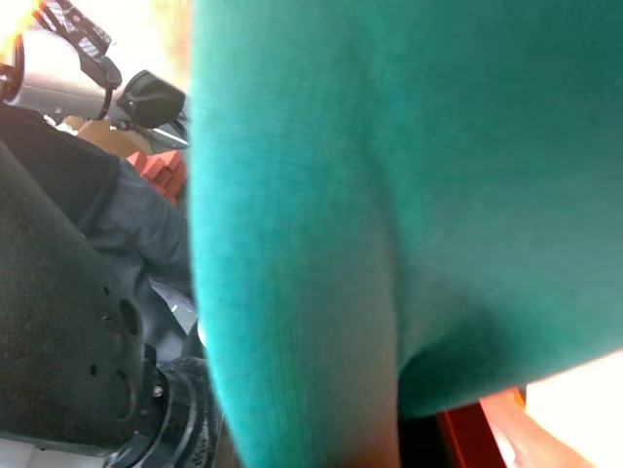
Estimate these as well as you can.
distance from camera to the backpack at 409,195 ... 5.5 cm
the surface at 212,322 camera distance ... 5.5 cm
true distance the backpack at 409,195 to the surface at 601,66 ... 2.9 cm
